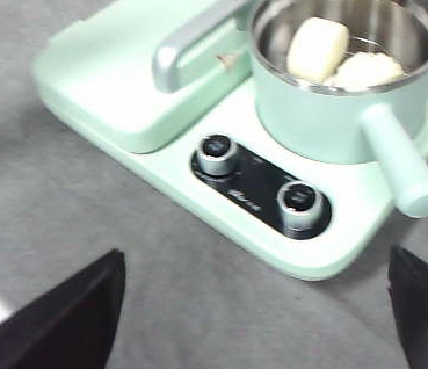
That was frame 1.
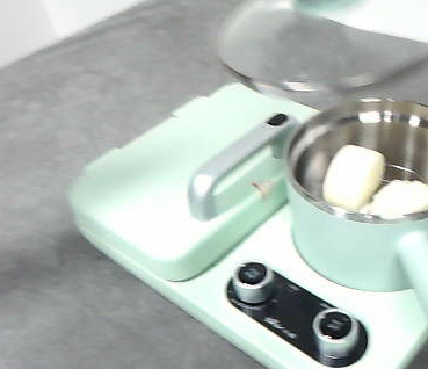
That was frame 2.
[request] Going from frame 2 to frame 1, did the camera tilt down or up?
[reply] Down.
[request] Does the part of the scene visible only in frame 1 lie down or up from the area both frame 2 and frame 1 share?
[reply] Down.
